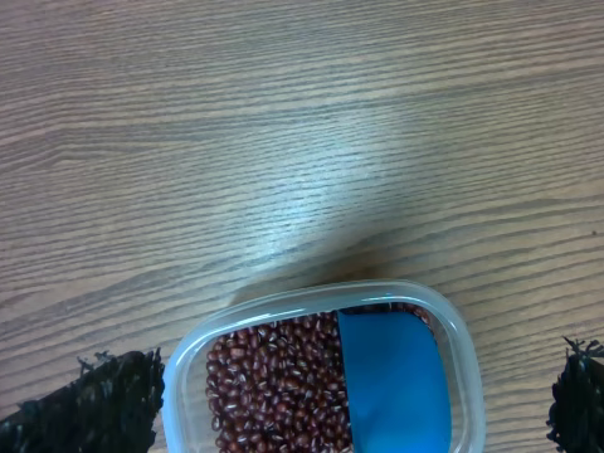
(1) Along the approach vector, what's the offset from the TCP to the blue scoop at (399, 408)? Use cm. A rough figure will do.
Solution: Looks like 6 cm.
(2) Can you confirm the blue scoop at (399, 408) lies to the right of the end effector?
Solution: yes
